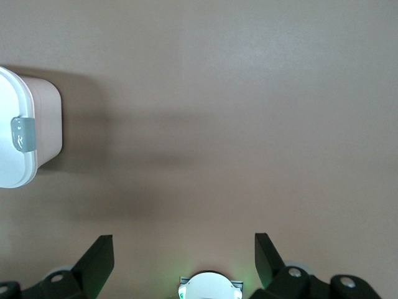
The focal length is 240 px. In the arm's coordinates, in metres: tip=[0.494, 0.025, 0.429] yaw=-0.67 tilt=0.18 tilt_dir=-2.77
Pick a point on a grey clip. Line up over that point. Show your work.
Grey clip: pixel (22, 134)
Where the gripper would land: (210, 126)
Gap right in the image ≈ -0.338 m
Gap up in the image ≈ 0.017 m (as if seen from straight overhead; perspective puts the point's pixel below the landing spot)
Image right, in the arm's axes = (cos(yaw), sin(yaw)) = (cos(-0.67), sin(-0.67)) = (0.784, -0.621)
Image up, in the arm's axes = (-sin(yaw), cos(yaw)) = (0.621, 0.784)
Move = gap right * image right + gap up * image up = -0.338 * (0.784, -0.621) + 0.017 * (0.621, 0.784) = (-0.254, 0.223) m
New position = tip + move = (0.494, 0.025) + (-0.254, 0.223) = (0.240, 0.248) m
Distance to move = sqrt((-0.254)^2 + 0.223^2) = 0.338 m
Already lined up (within 0.02 m)? 0.338 >= 0.02, so no
